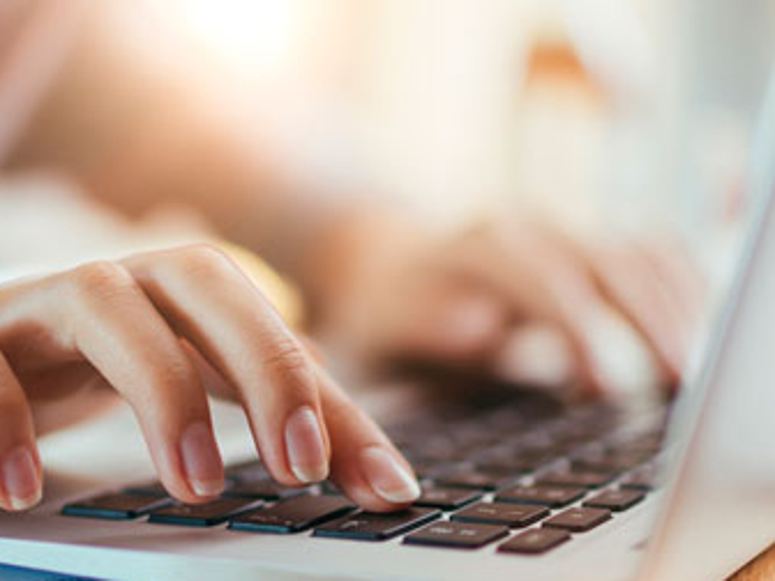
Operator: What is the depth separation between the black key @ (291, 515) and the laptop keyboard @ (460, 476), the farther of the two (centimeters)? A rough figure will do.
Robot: 5
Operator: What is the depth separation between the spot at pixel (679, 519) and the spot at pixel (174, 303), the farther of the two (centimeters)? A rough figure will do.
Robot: 8
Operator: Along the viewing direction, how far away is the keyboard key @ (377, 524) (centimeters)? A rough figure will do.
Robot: 30
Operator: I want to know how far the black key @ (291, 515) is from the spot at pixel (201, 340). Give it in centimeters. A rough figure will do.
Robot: 4
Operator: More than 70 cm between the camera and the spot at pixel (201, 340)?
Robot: no
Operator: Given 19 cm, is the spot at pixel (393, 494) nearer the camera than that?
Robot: no
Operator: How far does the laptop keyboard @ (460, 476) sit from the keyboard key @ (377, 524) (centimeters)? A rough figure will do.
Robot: 6
